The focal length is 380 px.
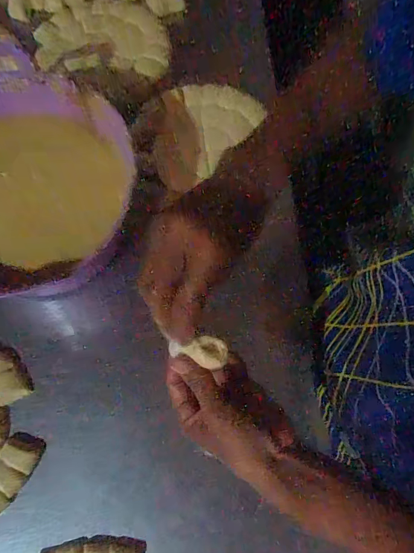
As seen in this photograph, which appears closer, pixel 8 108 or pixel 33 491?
pixel 33 491

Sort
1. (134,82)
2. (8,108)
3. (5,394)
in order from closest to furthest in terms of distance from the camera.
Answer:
(5,394) < (8,108) < (134,82)

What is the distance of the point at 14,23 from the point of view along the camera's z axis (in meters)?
0.68

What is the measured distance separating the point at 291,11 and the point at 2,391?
0.61 metres

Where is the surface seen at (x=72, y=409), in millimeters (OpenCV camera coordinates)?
(-177, 179, 473)

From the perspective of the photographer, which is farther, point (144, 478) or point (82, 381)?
point (82, 381)

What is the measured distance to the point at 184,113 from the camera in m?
0.62

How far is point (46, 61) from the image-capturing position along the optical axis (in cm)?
64.6

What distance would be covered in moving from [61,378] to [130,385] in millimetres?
95

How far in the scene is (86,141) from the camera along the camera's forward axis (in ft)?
1.95

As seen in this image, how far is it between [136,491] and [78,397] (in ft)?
0.46

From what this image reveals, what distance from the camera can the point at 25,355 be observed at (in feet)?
1.65

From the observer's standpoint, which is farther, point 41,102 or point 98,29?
point 98,29

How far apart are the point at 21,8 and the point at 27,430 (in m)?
0.65

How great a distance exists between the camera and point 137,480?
0.44m

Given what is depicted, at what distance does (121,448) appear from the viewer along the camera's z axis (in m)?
0.45

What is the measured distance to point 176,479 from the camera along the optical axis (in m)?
0.43

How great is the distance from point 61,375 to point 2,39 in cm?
52.6

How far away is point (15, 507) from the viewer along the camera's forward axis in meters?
0.43

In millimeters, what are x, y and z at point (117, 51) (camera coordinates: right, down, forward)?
(-138, -326, 656)

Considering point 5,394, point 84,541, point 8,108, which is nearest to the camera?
point 84,541

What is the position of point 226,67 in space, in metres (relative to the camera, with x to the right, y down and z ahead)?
(0.028, -0.304, 0.657)

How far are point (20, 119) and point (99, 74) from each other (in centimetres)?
14.6
